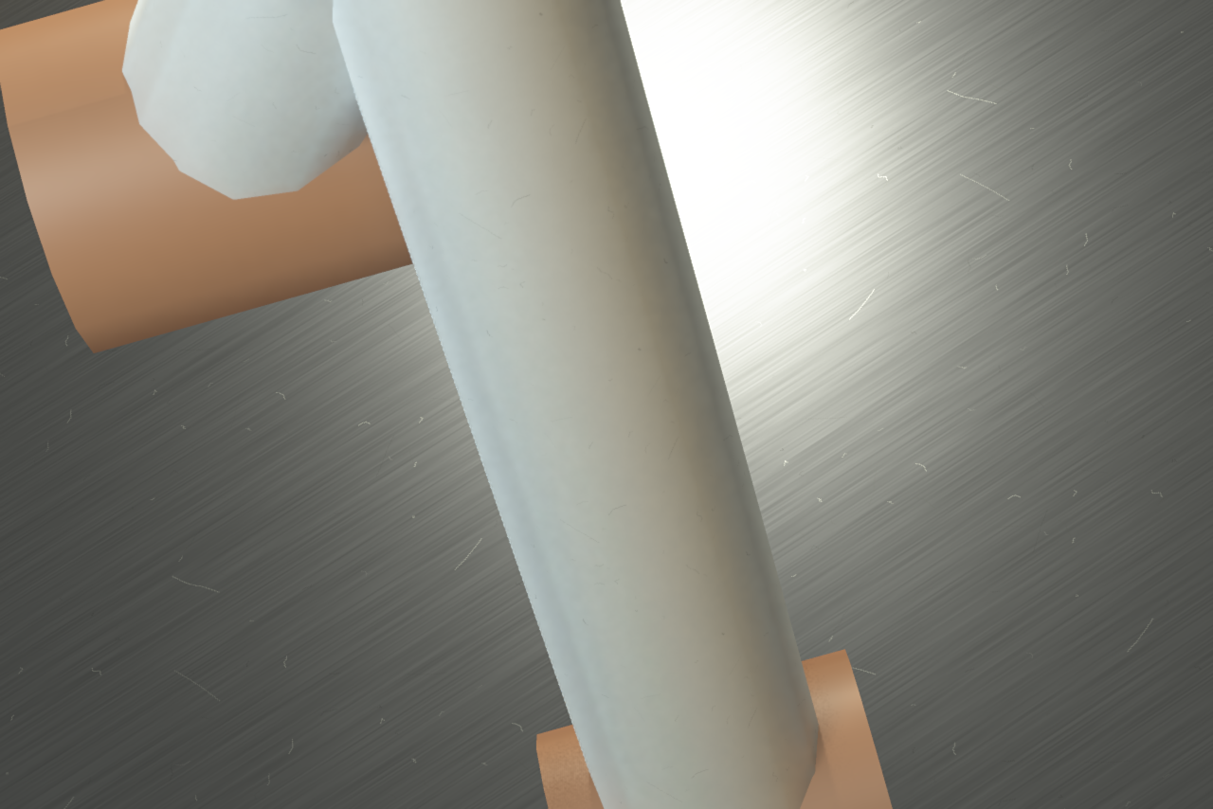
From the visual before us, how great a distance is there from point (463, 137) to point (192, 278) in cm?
12.4

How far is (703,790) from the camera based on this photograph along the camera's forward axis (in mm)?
1260

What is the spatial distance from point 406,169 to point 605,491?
0.132m

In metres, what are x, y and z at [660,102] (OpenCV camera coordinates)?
(0.023, -0.132, 1.738)

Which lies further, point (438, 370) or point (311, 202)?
point (438, 370)

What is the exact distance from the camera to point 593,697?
1234 mm

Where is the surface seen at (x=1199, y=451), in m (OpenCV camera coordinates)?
(0.239, 0.019, 1.603)

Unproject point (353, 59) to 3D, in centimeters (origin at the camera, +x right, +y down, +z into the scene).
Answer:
(-6.7, -9.1, 105.2)

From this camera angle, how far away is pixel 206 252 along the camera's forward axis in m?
1.133

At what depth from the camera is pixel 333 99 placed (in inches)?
42.64

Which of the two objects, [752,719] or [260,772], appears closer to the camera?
[752,719]

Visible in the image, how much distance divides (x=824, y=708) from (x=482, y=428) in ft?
0.671

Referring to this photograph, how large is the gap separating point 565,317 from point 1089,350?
57.3cm

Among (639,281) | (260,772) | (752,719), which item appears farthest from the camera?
(260,772)

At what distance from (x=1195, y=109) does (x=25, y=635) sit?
0.541 meters

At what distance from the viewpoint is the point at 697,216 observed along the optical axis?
1704mm

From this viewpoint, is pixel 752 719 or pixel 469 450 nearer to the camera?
pixel 752 719

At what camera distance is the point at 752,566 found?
121.4cm

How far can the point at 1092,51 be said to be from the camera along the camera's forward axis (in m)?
1.714

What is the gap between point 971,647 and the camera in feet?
5.166

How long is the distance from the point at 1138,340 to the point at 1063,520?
0.089 m

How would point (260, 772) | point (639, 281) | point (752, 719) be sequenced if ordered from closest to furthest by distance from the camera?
1. point (639, 281)
2. point (752, 719)
3. point (260, 772)

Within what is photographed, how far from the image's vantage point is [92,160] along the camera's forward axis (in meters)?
1.121
